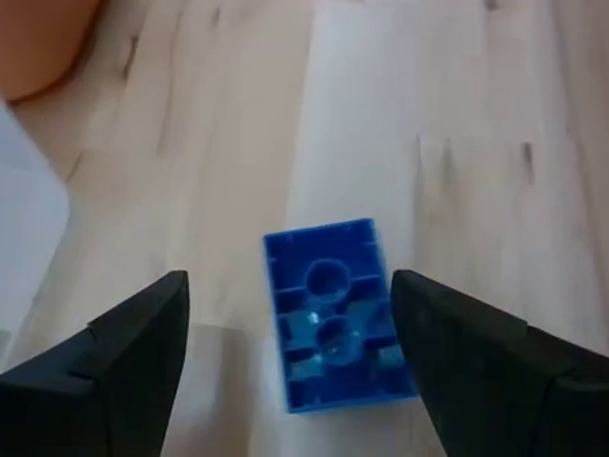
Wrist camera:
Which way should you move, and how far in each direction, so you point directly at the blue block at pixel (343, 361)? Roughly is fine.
right 1 centimetre, then down 2 centimetres
